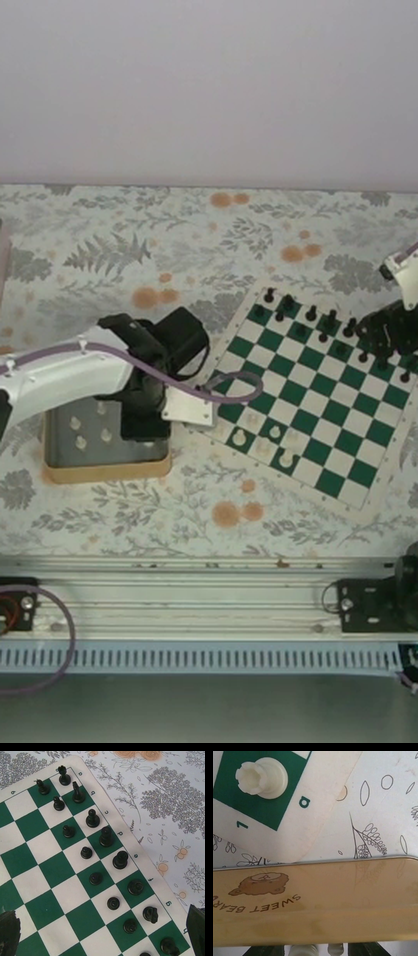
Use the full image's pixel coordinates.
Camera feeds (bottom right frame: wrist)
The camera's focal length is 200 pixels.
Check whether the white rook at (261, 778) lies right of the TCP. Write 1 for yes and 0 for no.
0
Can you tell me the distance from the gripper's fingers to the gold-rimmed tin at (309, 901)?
1 in
